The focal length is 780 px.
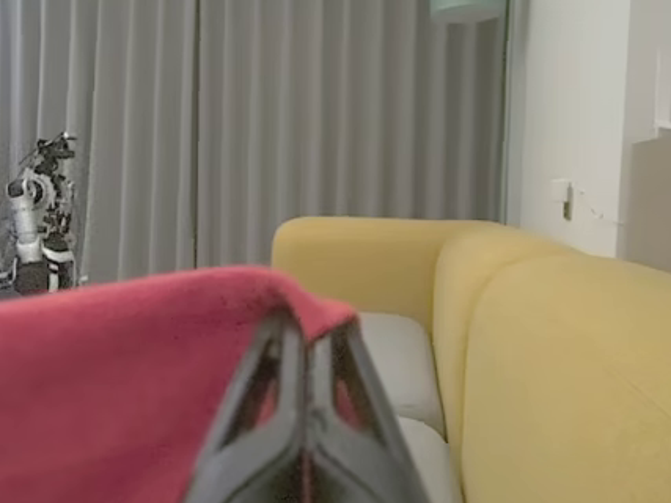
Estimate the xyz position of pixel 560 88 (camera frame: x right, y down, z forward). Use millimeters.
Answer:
(669, -485, 2351)

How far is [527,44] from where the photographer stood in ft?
9.94

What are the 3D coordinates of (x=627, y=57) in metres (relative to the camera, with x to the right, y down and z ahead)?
(0.606, -0.403, 1.641)

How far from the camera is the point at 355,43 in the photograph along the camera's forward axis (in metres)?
3.61

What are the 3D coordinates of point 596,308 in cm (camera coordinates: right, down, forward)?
(27.4, 6.1, 82.8)

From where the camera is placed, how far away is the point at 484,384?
113.4 centimetres

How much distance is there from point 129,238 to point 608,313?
324.2cm

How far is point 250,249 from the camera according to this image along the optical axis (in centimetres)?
369.5

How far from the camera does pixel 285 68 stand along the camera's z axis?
364.5cm

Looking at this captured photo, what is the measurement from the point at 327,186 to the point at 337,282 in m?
0.99

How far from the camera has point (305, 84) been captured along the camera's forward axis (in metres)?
3.64

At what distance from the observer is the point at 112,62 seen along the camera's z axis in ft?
12.19

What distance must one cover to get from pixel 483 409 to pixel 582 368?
1.539 feet

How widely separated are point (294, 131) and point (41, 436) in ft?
11.73

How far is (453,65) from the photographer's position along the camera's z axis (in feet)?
11.76

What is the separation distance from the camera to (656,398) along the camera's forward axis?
0.53 m
